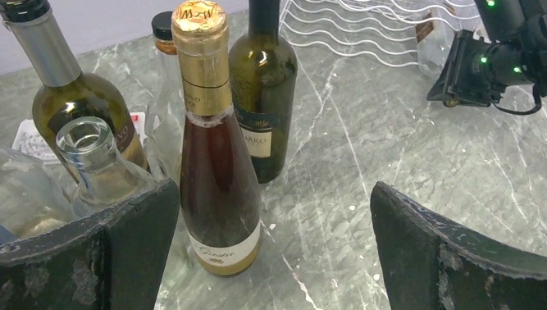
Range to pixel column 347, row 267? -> 43.2 cm
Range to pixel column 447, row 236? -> 8.4 cm
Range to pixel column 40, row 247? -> 7.8 cm
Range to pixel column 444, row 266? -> 7.7 cm
